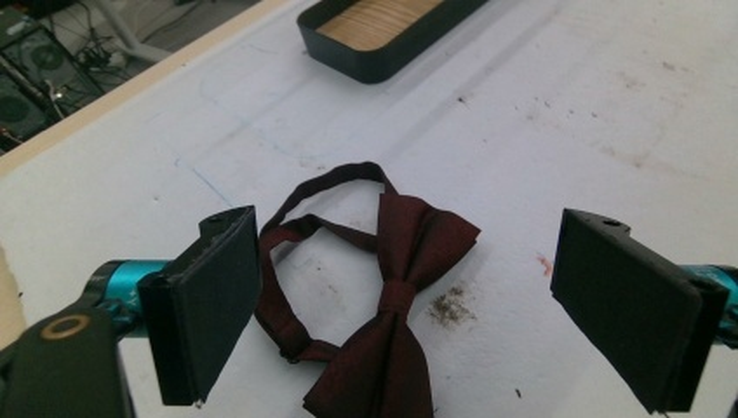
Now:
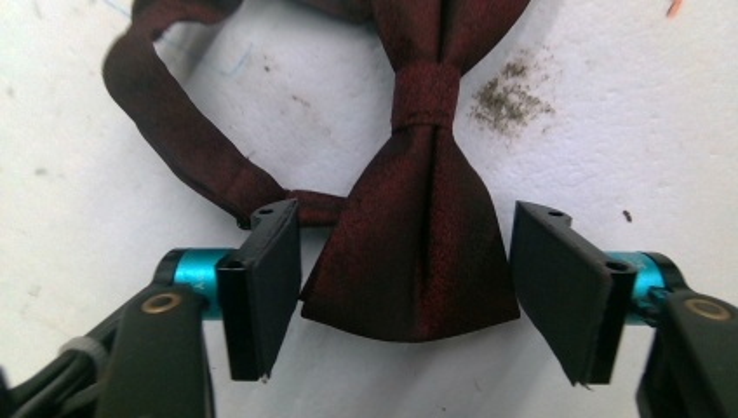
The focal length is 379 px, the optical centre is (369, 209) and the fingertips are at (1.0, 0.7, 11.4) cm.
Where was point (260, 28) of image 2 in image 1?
[319, 247]
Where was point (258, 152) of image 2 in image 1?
[302, 314]
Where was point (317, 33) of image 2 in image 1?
[349, 254]
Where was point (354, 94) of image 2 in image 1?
[363, 291]
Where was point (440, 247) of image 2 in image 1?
[391, 384]
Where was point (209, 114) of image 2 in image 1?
[283, 287]
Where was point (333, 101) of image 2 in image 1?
[351, 293]
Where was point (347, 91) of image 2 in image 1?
[360, 288]
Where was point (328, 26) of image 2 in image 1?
[356, 252]
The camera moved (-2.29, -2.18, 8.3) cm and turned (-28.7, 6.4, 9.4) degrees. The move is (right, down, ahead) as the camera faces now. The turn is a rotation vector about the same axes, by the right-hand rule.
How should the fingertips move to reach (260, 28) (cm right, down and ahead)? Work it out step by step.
In image 1: (319, 247)
Lens distortion: small
Without the rotation = (319, 247) rotated by (28.7, -6.4, -9.4) degrees = (260, 60)
Parallax in y = 60 − 28 = 32 px
Pixels from centre = 60 − 209 = -149 px
Depth = (focal length × move down − pixels from centre × move ahead) / parallax = (379 × (-2.18) − (-149) × 8.3) / 32 = (-826.22 − (-1236.7)) / 32 = 410.48 / 32 = 12.8 cm
Right of the camera = (x − centre x) × depth / focal length = (260 − 369) × 12.8 / 379 = -3.7 cm
Down from the camera = (y − centre y) × depth / focal length = (28 − 209) × 12.8 / 379 = -6.1 cm
Offset = (right, down, depth) − fingertips = (-3.7, -6.1, 12.8) − (1.0, 0.7, 11.4) = (-4.7, -6.8, 1.4) cm
Is that point where the fingertips would close? no
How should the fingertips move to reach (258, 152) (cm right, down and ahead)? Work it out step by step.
In image 1: (302, 314)
Lens distortion: small
Without the rotation = (302, 314) rotated by (28.7, -6.4, -9.4) degrees = (261, 134)
Parallax in y = 134 − 152 = -18 px
Pixels from centre = 134 − 209 = -75 px
Depth = (focal length × move down − pixels from centre × move ahead) / parallax = (379 × (-2.18) − (-75) × 8.3) / (-18) = (-826.22 − (-622.5)) / (-18) = -203.72 / (-18) = 11.3 cm
Right of the camera = (x − centre x) × depth / focal length = (258 − 369) × 11.3 / 379 = -3.3 cm
Down from the camera = (y − centre y) × depth / focal length = (152 − 209) × 11.3 / 379 = -1.7 cm
Offset = (right, down, depth) − fingertips = (-3.3, -1.7, 11.3) − (1.0, 0.7, 11.4) = (-4.3, -2.4, -0.1) cm
Is that point where the fingertips would close? no
